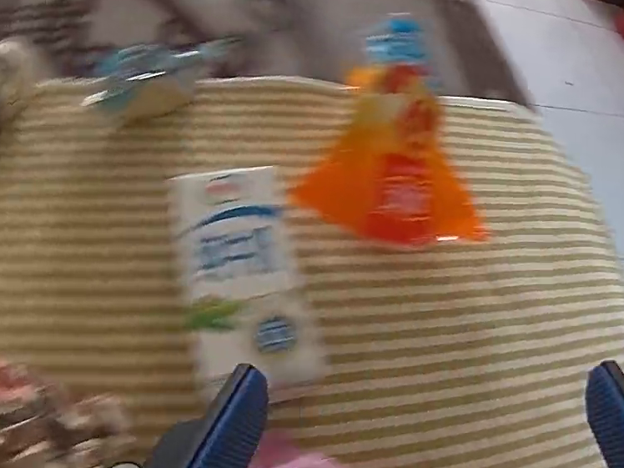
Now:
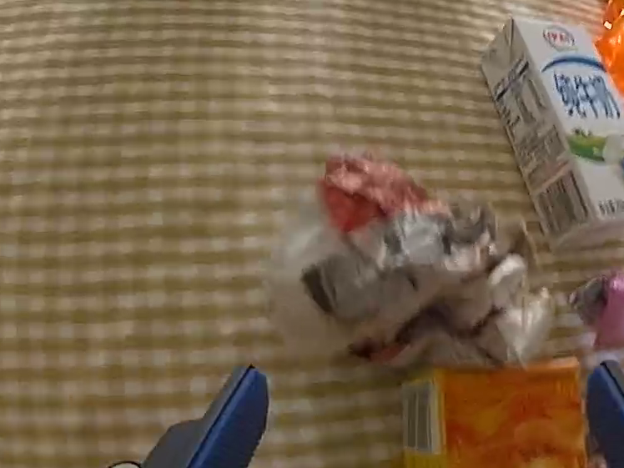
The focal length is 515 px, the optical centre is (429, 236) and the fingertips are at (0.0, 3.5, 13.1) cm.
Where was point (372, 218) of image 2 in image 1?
out of view
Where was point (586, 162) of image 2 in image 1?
[207, 332]
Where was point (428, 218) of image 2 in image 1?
out of view
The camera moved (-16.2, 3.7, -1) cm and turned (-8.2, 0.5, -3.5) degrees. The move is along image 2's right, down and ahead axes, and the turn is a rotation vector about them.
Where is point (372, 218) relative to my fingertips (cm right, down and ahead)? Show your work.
Same point in image 1: out of view, so can't triangulate
Depth by eye: about 13.9 cm
Right of the camera = (x - centre x) * depth / focal length = (372 - 429) * 13.9 / 515 = -1.5 cm
Down from the camera = (y - centre y) * depth / focal length = (218 - 236) * 13.9 / 515 = -0.5 cm
Offset = (right, down, depth) - fingertips = (-1.5, -0.5, 13.9) - (0.0, 3.5, 13.1) = (-1.5, -4.0, 0.8) cm
Is that point where the fingertips would close? no
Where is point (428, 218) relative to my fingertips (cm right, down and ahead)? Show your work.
Same point in image 1: out of view, so can't triangulate
Depth by eye: about 14.3 cm
Right of the camera = (x - centre x) * depth / focal length = (428 - 429) * 14.3 / 515 = 0.0 cm
Down from the camera = (y - centre y) * depth / focal length = (218 - 236) * 14.3 / 515 = -0.5 cm
Offset = (right, down, depth) - fingertips = (0.0, -0.5, 14.3) - (0.0, 3.5, 13.1) = (0.0, -4.0, 1.2) cm
Is that point where the fingertips would close? no
